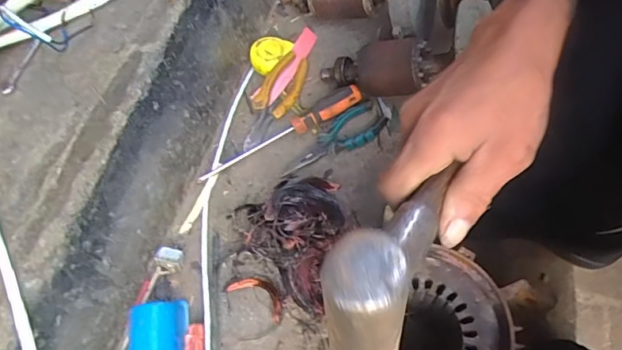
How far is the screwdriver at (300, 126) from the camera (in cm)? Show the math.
Opposite edges: (203, 181), (360, 89)
Real size across the view ≈ 25.0 cm
Size in the image = sqrt((360 - 203)^2 + (181 - 89)^2) = 182 px
Focal length ≈ 450 px
Distance = focal length * real size / size in the image = 450 * 25.0 / 182 = 61.8 cm
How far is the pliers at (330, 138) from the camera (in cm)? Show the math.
Opposite edges: (286, 167), (392, 115)
Real size across the view ≈ 16.3 cm
Size in the image = sqrt((392 - 286)^2 + (167 - 115)^2) = 118 px
Distance = focal length * real size / size in the image = 450 * 16.3 / 118 = 62.2 cm
